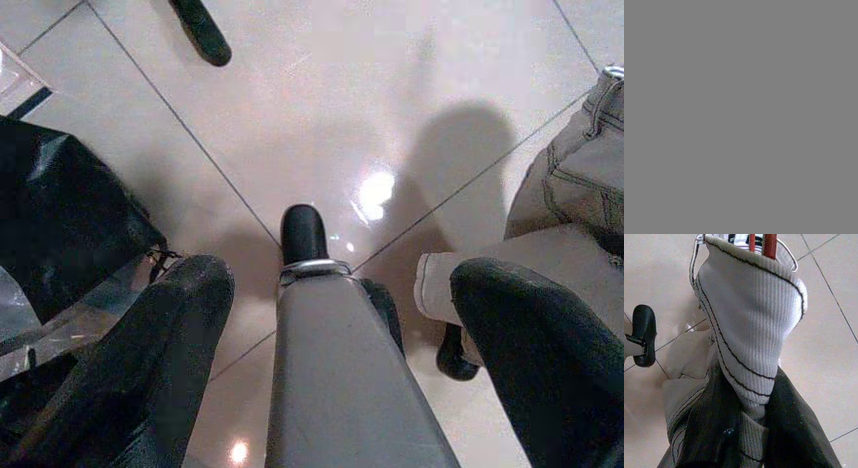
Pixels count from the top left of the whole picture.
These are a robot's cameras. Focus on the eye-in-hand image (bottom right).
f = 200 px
(1) At what distance from the camera does the spot at pixel (835, 241) appear in cm?
Solution: 59.4
(2) Does the spot at pixel (838, 374) appear closer to the camera than the spot at pixel (790, 393) in this picture? (Y/N)
Solution: N
(3) is the pale ribbed garment at (752, 326) further away than 2.5 centimetres from cam
(Y/N)
Solution: Y
(4) Is the spot at pixel (782, 401) out past 3 centimetres from the camera? (Y/N)
Solution: Y
(5) Estimate the camera's range to the spot at pixel (636, 306). Give it in cm.
Solution: 58.5
(6) What's the range from the camera to the spot at pixel (845, 281) in cm?
Solution: 62.0
(7) how far apart the spot at pixel (844, 396) and the pale ribbed garment at (752, 326)
Give it in cm.
Solution: 74.9
